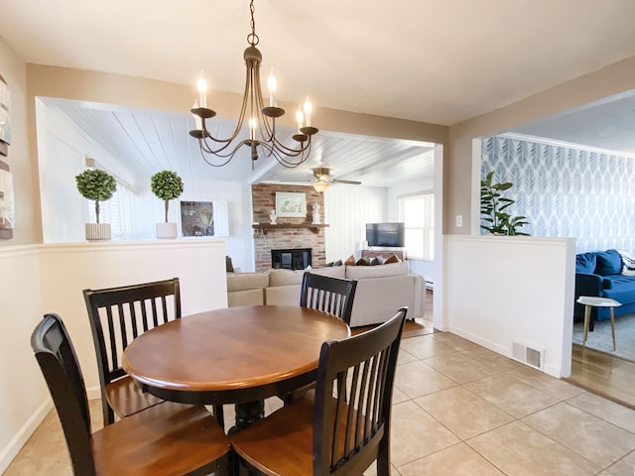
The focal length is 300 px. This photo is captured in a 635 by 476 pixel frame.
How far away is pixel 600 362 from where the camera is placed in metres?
2.58

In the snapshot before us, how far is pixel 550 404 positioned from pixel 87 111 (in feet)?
14.3

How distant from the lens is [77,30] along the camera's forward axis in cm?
163

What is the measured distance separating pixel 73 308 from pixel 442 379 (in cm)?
281

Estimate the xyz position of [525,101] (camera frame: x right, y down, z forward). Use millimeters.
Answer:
(1808, -1187, 2578)

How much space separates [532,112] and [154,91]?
10.0ft

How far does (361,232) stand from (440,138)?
4593mm

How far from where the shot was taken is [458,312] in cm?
330

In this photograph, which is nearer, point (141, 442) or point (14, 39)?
point (141, 442)

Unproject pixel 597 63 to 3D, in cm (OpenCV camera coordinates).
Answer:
(191, -119, 202)

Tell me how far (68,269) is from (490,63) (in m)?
3.25

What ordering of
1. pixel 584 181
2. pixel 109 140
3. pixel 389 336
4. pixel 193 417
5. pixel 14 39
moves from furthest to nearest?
pixel 584 181, pixel 109 140, pixel 14 39, pixel 193 417, pixel 389 336

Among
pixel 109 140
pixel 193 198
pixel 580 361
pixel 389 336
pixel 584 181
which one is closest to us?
pixel 389 336

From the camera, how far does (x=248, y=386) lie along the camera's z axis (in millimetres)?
933

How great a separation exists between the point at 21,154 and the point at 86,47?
0.78 metres

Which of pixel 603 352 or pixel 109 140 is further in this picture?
pixel 109 140

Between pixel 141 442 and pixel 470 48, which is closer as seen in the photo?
pixel 141 442

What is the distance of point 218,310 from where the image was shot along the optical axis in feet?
5.73

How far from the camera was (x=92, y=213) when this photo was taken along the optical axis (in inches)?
126

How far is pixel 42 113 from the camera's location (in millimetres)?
2061

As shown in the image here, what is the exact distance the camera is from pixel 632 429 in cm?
174

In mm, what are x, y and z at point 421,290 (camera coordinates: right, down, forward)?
(1328, 667, 3797)

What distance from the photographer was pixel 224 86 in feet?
7.56
